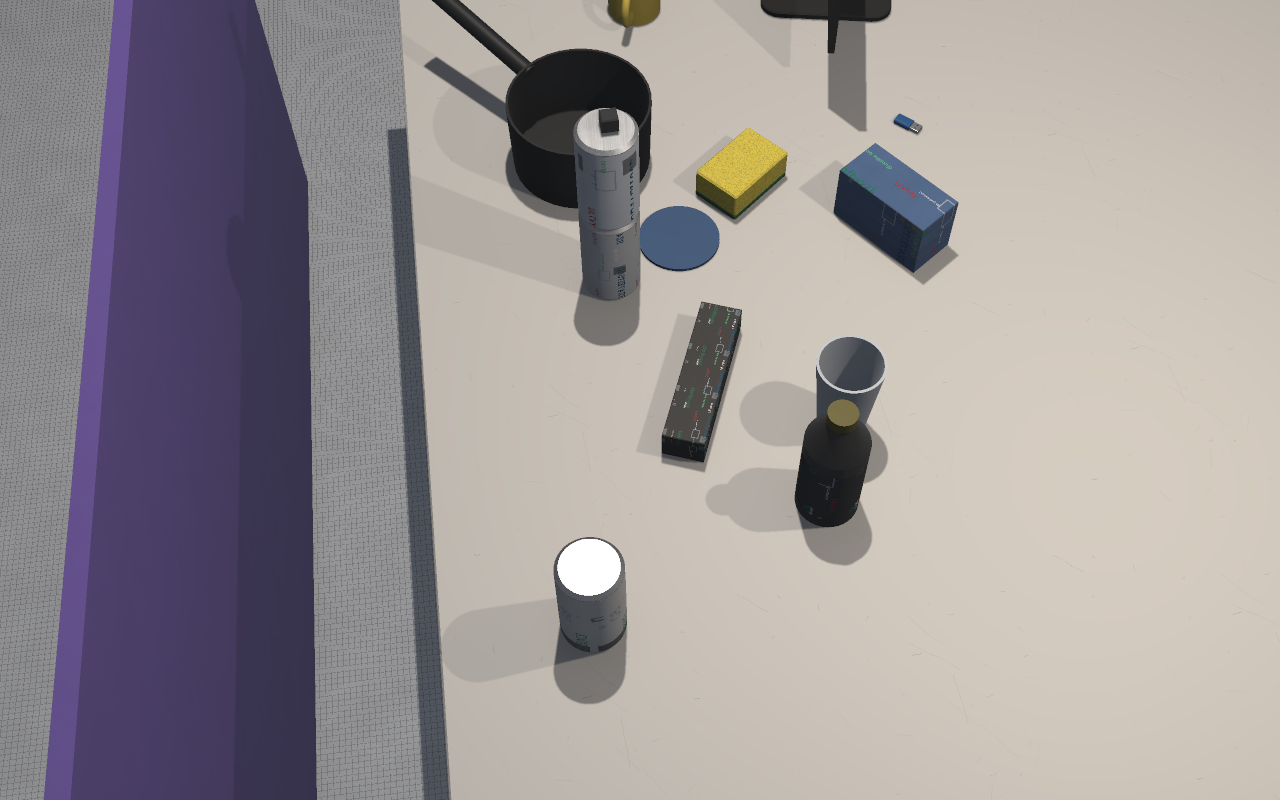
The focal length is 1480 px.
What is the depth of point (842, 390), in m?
1.471
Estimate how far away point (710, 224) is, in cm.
173.2
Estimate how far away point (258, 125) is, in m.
2.304
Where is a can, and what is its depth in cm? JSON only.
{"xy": [607, 171], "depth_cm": 149.4}
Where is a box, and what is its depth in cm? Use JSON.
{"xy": [894, 207], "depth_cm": 165.0}
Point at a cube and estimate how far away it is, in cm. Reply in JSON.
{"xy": [608, 120], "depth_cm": 147.3}
